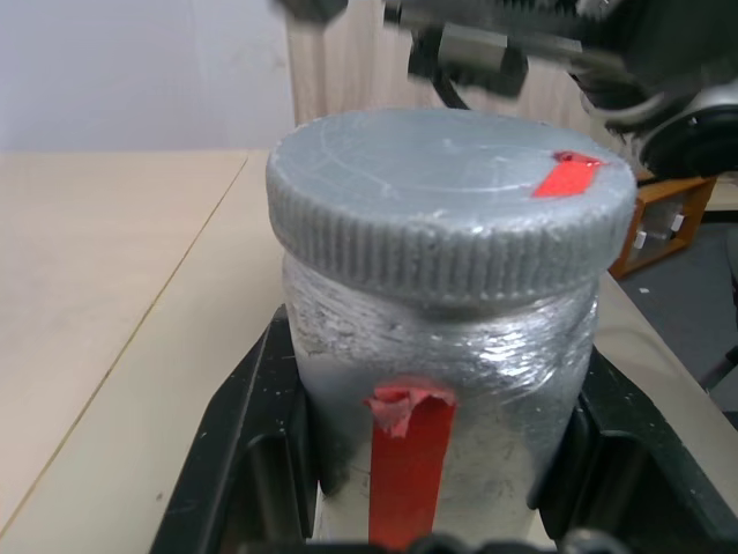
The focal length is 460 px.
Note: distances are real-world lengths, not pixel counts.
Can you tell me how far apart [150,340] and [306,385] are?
29.9 cm

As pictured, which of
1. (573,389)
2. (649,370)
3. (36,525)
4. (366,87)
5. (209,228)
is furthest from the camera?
(366,87)

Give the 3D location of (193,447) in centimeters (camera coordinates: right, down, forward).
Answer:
(-2.2, 2.2, 5.8)

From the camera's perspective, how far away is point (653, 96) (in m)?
0.247

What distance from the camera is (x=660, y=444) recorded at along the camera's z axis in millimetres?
58

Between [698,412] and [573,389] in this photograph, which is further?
[698,412]

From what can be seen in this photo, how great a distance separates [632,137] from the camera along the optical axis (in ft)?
0.901

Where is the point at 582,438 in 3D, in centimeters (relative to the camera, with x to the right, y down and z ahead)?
(2.9, 2.2, 6.2)

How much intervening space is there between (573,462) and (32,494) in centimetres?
27.2

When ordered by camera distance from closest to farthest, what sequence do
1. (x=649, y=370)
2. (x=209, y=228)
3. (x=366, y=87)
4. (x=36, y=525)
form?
(x=36, y=525), (x=649, y=370), (x=209, y=228), (x=366, y=87)

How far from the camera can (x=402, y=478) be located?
6.1cm

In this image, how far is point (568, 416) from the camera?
2.49 inches

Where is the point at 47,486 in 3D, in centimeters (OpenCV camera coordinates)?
(-16.5, 10.8, 23.2)

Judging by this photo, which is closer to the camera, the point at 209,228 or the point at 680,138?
the point at 680,138

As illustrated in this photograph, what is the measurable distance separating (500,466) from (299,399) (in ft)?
0.094

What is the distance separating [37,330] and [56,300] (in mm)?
38

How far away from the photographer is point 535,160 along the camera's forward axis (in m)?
0.061

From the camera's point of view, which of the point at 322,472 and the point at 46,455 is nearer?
the point at 322,472

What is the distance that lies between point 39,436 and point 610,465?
0.991 feet

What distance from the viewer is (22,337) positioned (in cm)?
33.0

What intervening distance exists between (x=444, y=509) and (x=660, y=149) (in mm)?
282

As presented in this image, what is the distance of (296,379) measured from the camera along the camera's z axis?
66mm

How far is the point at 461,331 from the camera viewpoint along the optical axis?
0.053 m
